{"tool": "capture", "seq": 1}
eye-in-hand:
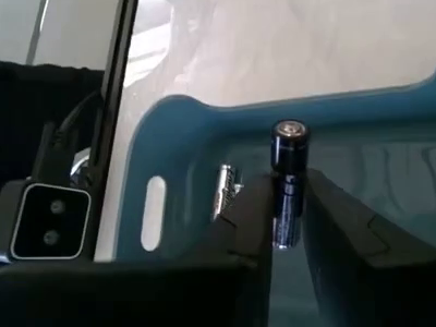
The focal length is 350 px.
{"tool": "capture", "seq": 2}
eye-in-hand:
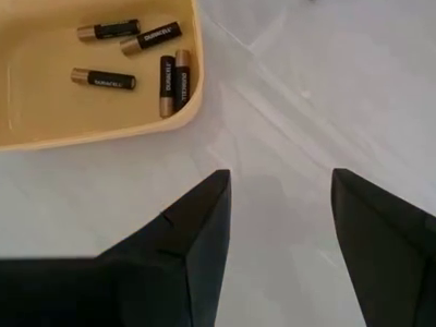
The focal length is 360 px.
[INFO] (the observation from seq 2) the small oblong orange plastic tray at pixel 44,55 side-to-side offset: left 16 centimeters
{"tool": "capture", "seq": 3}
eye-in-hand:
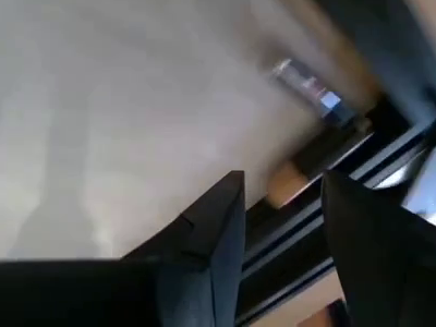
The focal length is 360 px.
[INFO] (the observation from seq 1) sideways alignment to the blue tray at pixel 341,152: right 3 centimeters
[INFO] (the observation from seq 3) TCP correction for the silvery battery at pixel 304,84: right 1 centimeter, up 3 centimeters
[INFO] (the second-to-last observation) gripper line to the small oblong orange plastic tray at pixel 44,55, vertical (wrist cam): up 2 centimeters
